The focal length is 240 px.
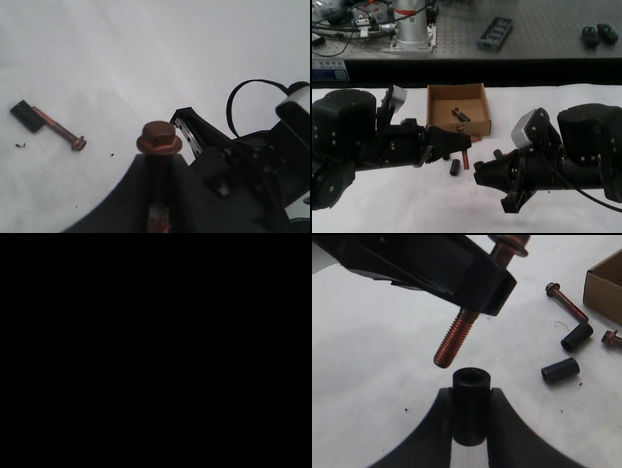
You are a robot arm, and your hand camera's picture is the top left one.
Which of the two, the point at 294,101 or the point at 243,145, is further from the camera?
the point at 243,145

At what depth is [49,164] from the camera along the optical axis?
259mm

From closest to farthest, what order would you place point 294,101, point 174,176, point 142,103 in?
1. point 174,176
2. point 294,101
3. point 142,103

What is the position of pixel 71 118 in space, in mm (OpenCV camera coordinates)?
(-110, 16, 316)

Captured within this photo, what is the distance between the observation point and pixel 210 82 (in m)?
0.724

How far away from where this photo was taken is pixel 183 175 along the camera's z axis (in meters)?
0.092

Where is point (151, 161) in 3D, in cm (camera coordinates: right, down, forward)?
(-0.2, 2.5, 10.7)

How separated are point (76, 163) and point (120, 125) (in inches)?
4.56

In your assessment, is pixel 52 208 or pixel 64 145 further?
pixel 64 145

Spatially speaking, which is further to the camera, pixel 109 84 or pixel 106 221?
pixel 109 84

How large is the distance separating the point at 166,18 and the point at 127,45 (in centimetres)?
24.4

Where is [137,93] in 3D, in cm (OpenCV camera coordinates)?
(-3.7, -2.6, 48.8)

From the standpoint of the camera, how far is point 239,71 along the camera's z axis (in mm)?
684

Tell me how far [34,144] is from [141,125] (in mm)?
211

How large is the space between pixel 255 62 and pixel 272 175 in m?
0.546

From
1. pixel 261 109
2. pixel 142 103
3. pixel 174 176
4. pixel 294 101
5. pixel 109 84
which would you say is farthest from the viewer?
pixel 261 109

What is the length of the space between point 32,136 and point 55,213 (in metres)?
0.083

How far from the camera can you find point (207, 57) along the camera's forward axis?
0.713 meters

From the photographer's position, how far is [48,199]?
241mm

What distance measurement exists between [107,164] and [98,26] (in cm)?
30.1

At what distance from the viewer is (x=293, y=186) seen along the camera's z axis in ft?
0.608

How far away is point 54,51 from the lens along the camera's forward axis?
350 millimetres

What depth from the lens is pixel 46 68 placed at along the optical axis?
1.059 ft
